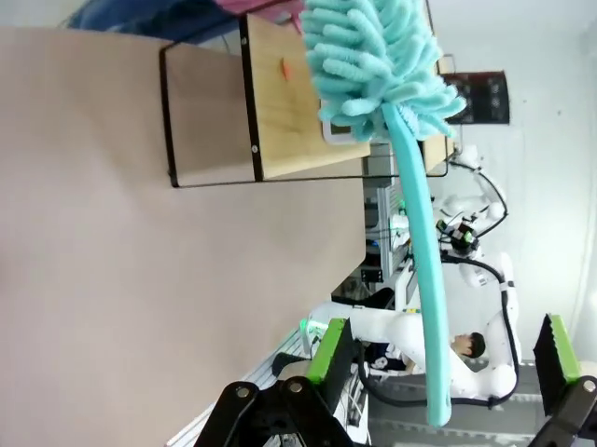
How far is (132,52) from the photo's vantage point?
14.06 inches

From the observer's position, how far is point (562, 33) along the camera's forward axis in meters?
2.114

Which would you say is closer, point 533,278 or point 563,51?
point 563,51

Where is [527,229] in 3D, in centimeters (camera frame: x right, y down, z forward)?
(227.0, -11.3, 293.4)

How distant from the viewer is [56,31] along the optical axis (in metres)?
0.245

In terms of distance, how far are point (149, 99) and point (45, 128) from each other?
0.164m

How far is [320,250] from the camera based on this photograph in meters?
0.919

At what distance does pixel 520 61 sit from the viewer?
8.191 ft

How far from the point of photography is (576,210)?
263.1cm

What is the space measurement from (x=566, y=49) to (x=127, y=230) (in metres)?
3.786

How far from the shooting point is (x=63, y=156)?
296mm

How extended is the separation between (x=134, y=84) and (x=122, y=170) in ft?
0.390

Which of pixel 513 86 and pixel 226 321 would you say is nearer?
pixel 226 321

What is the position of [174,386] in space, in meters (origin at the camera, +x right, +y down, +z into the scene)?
(-0.200, 0.224, 0.459)

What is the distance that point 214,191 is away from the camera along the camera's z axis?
53.9cm

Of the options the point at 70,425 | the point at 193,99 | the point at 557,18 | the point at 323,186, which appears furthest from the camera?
the point at 557,18

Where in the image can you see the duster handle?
[422, 280]

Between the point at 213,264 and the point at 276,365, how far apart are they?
464 millimetres
